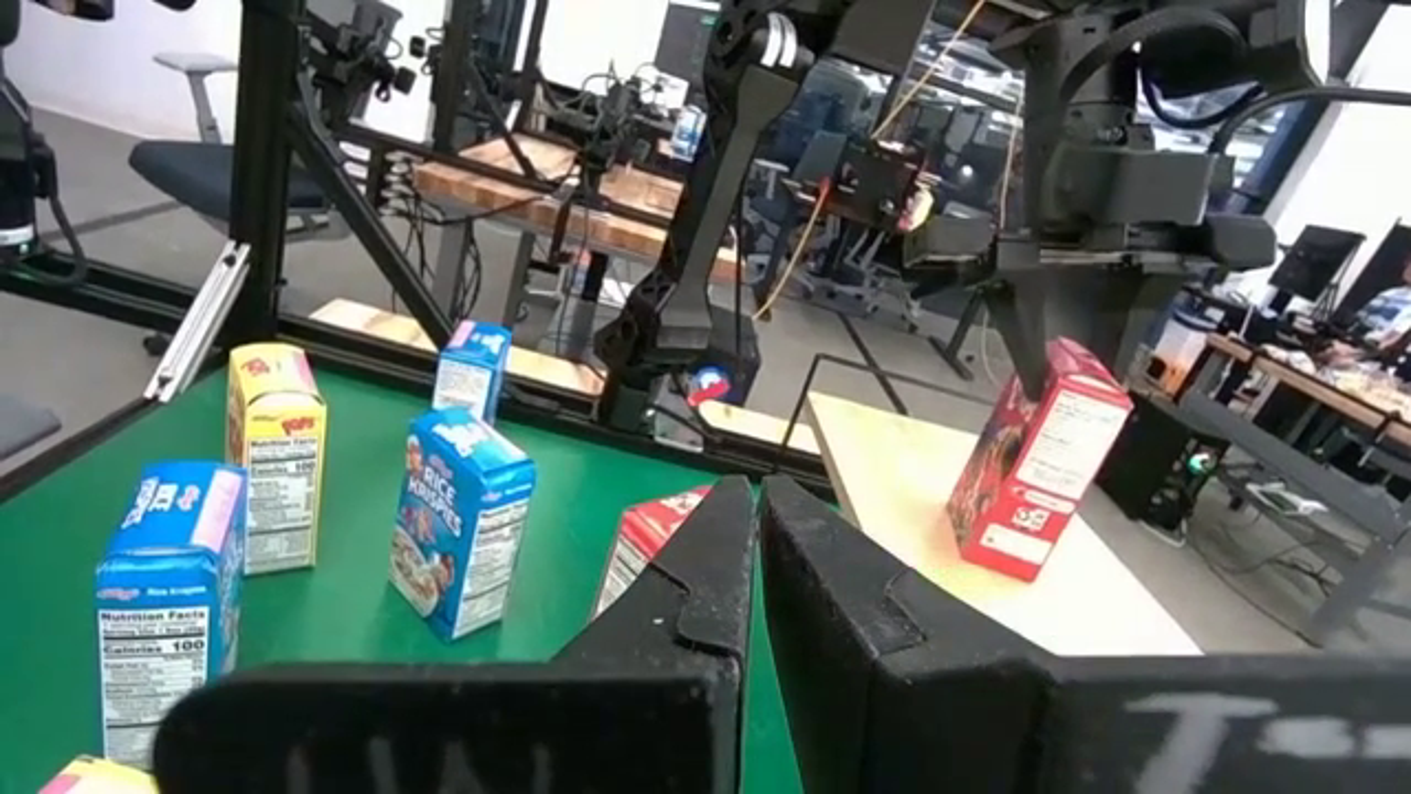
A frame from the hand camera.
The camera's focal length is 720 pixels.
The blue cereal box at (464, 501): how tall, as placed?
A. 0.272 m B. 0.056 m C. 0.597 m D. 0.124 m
D
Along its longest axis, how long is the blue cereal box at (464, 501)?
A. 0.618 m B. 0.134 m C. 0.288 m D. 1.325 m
B
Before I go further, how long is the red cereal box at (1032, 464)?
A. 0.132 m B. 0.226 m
A
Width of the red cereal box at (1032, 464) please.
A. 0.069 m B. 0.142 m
A
